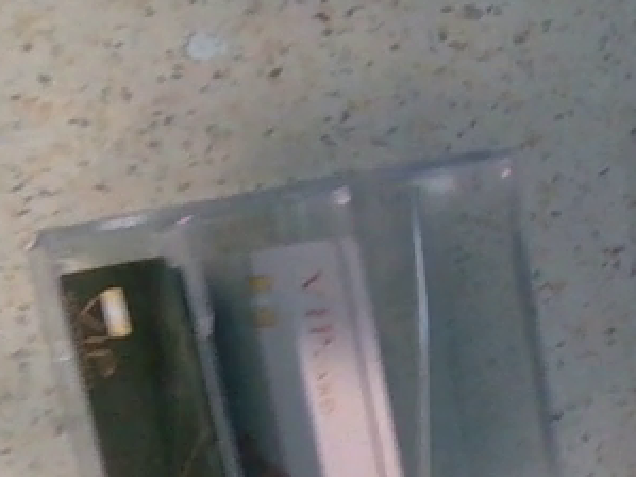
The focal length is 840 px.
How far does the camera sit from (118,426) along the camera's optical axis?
210 millimetres

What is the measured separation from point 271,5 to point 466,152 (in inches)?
2.50

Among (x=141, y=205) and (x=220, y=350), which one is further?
(x=141, y=205)

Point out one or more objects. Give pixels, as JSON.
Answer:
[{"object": "clear box", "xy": [483, 341]}]

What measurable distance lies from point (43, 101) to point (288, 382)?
0.102 metres

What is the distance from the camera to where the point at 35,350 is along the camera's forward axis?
0.231m

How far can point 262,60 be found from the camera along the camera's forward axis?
0.745 ft

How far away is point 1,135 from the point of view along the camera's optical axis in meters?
0.230

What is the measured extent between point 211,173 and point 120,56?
0.037 metres

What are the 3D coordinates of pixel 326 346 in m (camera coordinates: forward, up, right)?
(0.176, -0.023, 0.002)

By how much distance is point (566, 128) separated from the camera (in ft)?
0.737

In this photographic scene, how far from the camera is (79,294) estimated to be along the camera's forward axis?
0.695ft

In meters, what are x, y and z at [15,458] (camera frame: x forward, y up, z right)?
(0.232, -0.060, -0.082)

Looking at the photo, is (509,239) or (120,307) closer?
(120,307)

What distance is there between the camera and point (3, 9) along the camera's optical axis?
22.9 centimetres

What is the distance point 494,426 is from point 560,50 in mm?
105

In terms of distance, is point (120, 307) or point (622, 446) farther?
point (622, 446)

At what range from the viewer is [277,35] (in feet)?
0.744
